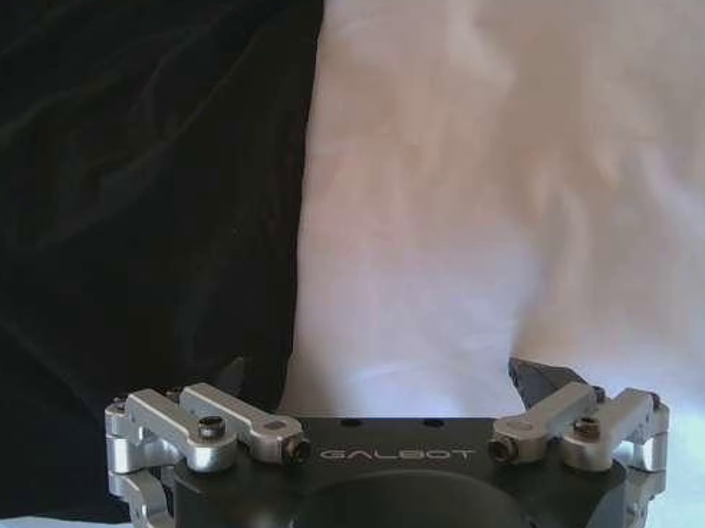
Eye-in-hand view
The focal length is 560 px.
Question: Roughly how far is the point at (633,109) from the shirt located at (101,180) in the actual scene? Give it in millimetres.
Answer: 268

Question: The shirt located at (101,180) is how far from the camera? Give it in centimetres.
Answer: 30.1

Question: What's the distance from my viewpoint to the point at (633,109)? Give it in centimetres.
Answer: 24.7

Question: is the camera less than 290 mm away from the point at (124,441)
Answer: Yes.

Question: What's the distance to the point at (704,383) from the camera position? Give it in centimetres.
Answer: 19.4

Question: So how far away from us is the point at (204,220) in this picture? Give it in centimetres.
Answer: 26.8

